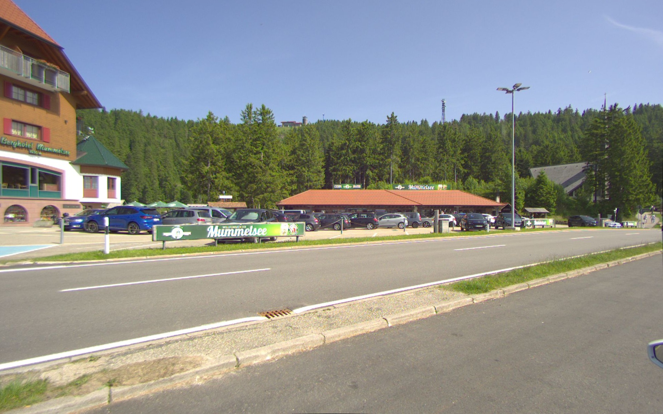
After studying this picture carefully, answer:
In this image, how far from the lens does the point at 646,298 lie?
602cm

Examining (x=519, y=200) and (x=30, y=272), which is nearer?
(x=30, y=272)

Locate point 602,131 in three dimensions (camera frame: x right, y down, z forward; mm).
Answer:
(51601, -14474, 65317)

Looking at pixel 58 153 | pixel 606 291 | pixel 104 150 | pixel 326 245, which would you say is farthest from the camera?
pixel 104 150

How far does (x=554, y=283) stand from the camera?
7.01 metres

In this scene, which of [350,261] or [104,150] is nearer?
[350,261]

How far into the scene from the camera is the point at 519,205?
67192mm

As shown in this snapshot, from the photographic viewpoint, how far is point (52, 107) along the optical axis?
104 ft

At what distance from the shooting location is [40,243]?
1323 centimetres

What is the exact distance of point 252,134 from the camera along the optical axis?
62111mm

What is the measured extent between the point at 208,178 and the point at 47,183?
1214 inches

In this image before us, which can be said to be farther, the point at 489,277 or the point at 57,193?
the point at 57,193

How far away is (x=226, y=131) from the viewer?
6524 centimetres

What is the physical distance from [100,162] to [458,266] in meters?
37.9

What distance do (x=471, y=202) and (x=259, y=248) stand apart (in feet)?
184

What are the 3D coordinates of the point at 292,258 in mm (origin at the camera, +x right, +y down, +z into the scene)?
(-1193, 1374, 9873)

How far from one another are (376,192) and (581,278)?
5601cm

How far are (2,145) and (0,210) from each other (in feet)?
16.6

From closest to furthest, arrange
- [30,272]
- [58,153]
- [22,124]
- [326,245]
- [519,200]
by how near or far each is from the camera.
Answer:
[30,272]
[326,245]
[22,124]
[58,153]
[519,200]

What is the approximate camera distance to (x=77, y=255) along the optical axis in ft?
31.1

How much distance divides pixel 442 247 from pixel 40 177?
3856cm

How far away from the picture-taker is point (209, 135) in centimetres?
6316

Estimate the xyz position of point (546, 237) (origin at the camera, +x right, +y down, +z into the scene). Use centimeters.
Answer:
(1139, 146, 1826)
